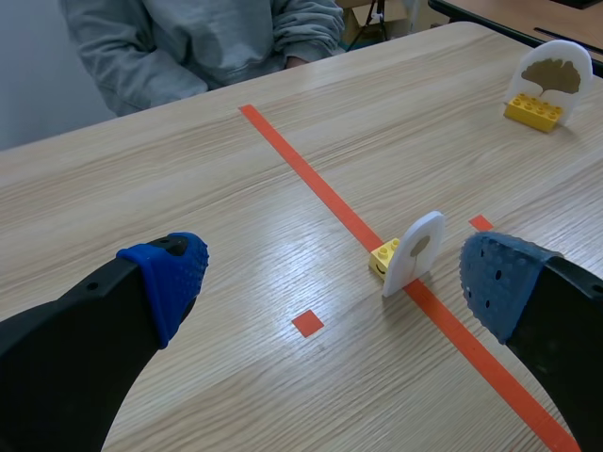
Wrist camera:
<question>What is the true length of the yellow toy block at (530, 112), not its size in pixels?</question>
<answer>Approximately 6.4 centimeters.</answer>
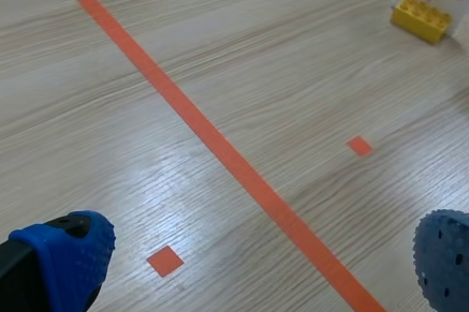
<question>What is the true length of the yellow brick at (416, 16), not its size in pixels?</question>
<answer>Approximately 6.5 centimeters.</answer>
